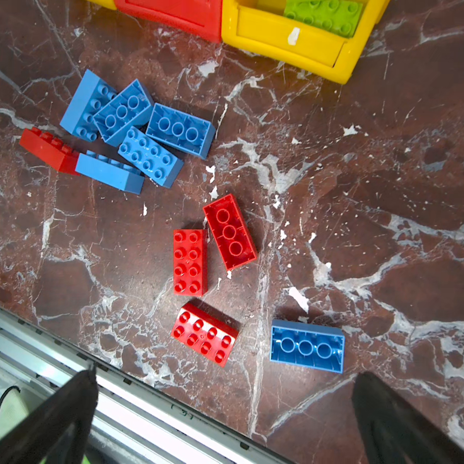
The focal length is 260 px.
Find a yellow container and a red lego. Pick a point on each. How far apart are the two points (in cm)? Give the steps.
Yellow container: pixel (255, 28), depth ≈ 22.4 cm
Red lego: pixel (198, 329), depth ≈ 26.5 cm
Offset across the image ≈ 26.1 cm
Depth offset = 26.5 - 22.4 = 4.1 cm
Straight-line distance = sqrt(offset across the image^2 + depth offset^2) = sqrt(26.1^2 + 4.1^2) = 26.4 cm
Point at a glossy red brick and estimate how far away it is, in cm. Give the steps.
Location: (190, 245)
Edge pixels: (190, 229), (190, 295)
Apparent span = 295 - 229 = 66 px
Actual span ≈ 6.3 cm
Distance = focal length * actual span / apparent span = 260 * 6.3 / 66 = 24.8 cm
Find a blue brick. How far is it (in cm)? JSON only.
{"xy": [309, 345], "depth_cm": 24.6}
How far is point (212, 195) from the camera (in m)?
0.281
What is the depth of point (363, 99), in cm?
24.3
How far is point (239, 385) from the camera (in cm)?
27.9
